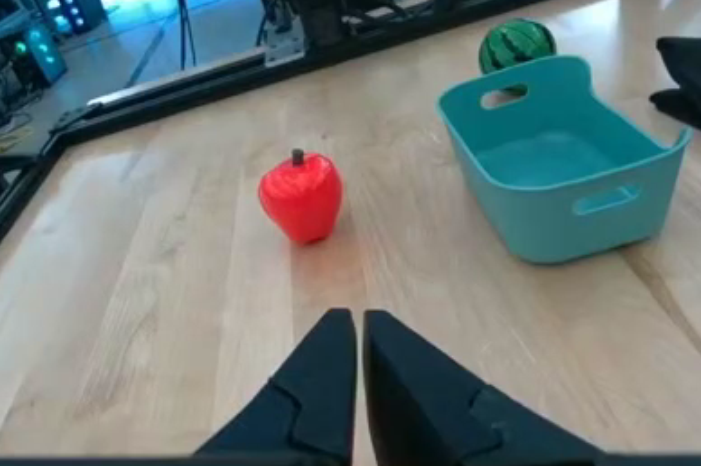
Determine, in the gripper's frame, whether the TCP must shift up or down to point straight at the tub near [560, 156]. Down
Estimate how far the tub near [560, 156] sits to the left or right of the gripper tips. 0.160 metres right
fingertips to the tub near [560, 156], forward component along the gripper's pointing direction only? Roughly 0.295 metres
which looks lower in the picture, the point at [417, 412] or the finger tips The point at [417, 412]
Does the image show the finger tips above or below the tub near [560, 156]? Below
